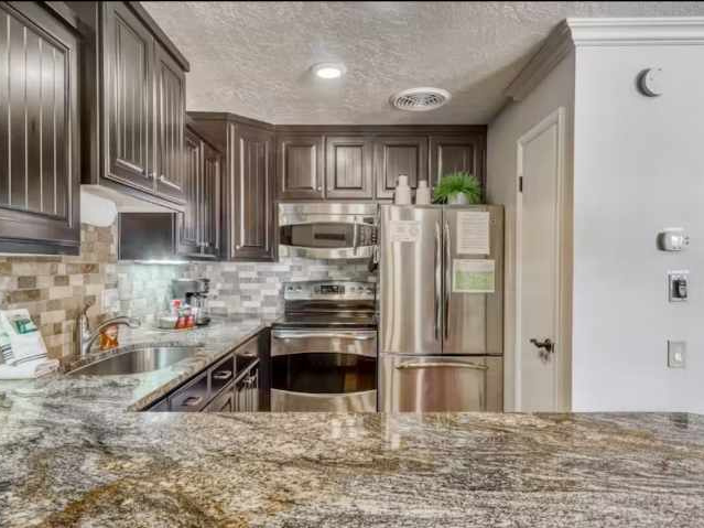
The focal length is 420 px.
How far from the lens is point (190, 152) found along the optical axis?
7.02 feet

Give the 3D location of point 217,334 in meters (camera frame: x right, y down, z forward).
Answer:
(-0.68, 0.35, 2.14)

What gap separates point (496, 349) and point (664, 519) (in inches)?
69.7

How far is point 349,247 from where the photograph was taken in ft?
8.68

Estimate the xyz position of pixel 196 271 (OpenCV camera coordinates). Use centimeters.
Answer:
(-107, 5, 293)

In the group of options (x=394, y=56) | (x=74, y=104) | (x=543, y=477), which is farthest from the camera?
(x=394, y=56)

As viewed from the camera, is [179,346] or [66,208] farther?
[179,346]

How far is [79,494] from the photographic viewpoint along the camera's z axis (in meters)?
0.68

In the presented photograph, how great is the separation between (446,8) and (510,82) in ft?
4.94

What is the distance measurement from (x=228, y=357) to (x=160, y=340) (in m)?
0.35

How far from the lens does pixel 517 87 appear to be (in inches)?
77.3

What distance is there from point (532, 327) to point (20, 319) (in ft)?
6.52

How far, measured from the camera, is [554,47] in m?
1.58

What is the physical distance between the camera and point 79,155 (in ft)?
3.65

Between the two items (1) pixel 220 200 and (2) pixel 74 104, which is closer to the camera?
(2) pixel 74 104

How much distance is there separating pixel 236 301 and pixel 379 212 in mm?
1225

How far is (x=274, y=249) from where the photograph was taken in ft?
8.94

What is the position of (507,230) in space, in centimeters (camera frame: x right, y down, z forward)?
(85, -18, 232)

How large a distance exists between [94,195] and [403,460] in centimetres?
115

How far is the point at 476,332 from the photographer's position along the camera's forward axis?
235 cm

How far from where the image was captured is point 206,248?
2.38 m

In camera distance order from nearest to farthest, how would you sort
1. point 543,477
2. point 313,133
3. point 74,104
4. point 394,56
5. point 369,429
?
point 543,477 → point 369,429 → point 74,104 → point 394,56 → point 313,133

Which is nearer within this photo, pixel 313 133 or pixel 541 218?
pixel 541 218
